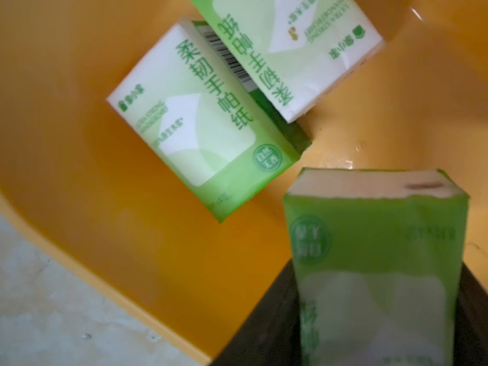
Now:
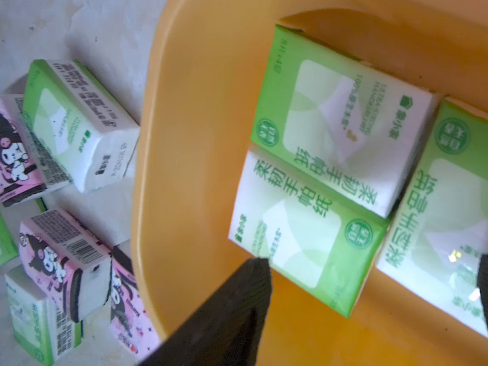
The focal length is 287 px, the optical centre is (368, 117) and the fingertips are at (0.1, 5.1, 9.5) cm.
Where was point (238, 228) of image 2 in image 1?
[127, 96]
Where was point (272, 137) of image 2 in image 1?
out of view
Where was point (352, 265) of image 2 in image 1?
[247, 181]
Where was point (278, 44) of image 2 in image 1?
out of view
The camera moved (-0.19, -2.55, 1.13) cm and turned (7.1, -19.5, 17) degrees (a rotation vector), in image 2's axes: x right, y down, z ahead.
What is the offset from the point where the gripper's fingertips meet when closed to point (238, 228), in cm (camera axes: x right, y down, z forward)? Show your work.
Match in image 1: (127, 96)
Lens distortion: small, but non-square pixels can throw off triangulation
Estimated depth ~ 14.3 cm
Right of the camera ~ -6.5 cm
Down from the camera ~ 5.2 cm
Offset = (right, down, depth) - fingertips = (-6.5, 5.2, 14.3) - (0.1, 5.1, 9.5) = (-6.6, 0.1, 4.8) cm
Between the fingers? no
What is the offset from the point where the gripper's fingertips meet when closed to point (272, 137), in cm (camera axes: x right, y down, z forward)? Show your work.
Match in image 1: out of view, so can't triangulate
Estimated depth ~ 12.9 cm
Right of the camera = (x - centre x) * depth / focal length = (272 - 368) * 12.9 / 287 = -4.3 cm
Down from the camera = (y - centre y) * depth / focal length = (137 - 117) * 12.9 / 287 = 0.9 cm
Offset = (right, down, depth) - fingertips = (-4.3, 0.9, 12.9) - (0.1, 5.1, 9.5) = (-4.4, -4.2, 3.4) cm
Between the fingers? no
